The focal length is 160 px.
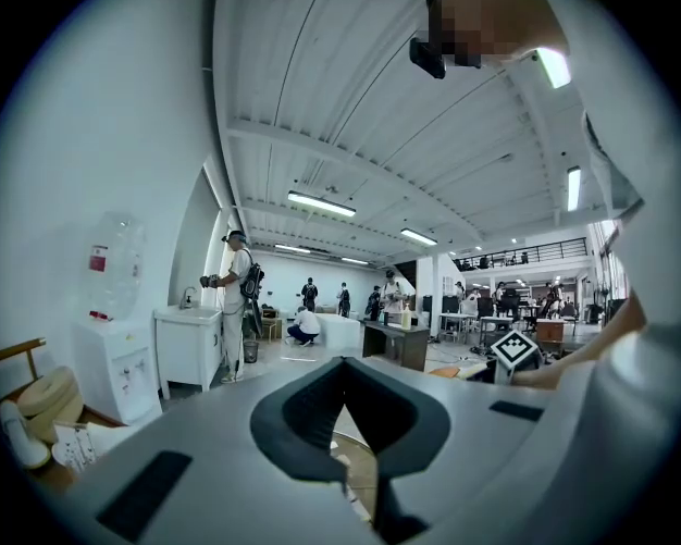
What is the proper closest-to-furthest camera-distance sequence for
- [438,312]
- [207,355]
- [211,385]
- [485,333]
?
[207,355], [211,385], [485,333], [438,312]

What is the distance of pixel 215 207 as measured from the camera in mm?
2648

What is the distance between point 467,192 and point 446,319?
3737 millimetres

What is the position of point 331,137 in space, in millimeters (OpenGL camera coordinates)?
(-116, 1695, -1734)

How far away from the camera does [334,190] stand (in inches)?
89.41

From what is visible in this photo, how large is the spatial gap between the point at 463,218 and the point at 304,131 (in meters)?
3.611

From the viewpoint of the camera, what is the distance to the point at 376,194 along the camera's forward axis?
112.59 inches

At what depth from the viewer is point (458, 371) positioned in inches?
58.22

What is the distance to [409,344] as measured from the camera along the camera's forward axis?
1.739 meters

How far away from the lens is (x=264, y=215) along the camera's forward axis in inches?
153.64

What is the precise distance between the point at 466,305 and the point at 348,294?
11.564ft

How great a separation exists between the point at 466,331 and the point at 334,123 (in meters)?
5.436

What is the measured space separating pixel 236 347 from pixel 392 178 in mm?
3082

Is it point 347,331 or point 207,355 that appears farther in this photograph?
point 347,331

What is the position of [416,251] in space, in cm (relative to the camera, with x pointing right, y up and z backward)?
(244.6, 67.3, -504.9)

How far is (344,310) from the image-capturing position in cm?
491.2

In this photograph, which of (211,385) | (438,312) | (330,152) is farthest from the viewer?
(438,312)

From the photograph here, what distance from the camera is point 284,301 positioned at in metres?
4.955

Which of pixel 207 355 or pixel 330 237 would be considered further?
pixel 330 237

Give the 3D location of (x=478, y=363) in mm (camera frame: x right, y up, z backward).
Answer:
(2466, -1639, -2218)

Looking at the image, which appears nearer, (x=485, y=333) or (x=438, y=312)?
(x=485, y=333)

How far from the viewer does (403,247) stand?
5195 millimetres

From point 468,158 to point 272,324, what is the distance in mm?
4638
